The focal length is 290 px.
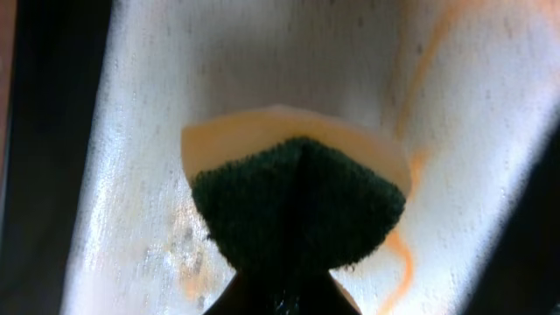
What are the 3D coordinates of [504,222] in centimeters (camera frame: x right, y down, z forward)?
(10.2, 3.0, 12.9)

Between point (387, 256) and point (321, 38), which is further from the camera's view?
point (387, 256)

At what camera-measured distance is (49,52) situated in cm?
10.9

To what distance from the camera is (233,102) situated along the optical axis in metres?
0.113

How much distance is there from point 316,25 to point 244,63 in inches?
1.21

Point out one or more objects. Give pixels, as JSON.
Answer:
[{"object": "sponge", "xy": [297, 206]}]

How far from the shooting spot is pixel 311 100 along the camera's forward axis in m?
0.114

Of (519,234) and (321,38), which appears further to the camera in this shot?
(519,234)

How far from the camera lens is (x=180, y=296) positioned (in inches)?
5.23

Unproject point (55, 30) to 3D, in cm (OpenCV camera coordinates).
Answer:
(-8.6, -4.9, 10.7)

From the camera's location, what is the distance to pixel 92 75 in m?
0.111

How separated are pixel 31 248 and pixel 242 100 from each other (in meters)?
0.117

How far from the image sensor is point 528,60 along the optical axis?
0.114m

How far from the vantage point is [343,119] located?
117 mm

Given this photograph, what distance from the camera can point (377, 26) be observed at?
4.24 inches

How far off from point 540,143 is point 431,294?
8.4cm
